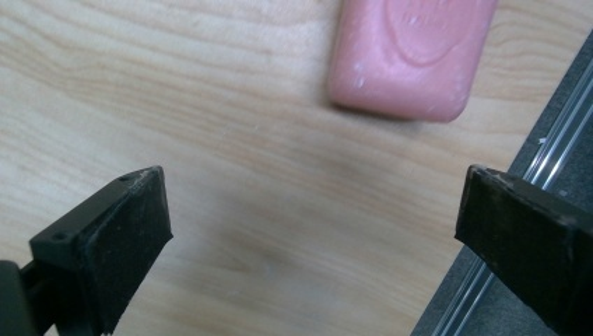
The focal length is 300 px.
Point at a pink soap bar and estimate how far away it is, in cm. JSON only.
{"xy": [410, 41], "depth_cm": 10.6}
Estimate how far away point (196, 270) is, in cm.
15.0
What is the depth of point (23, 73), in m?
0.125
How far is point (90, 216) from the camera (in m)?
0.061
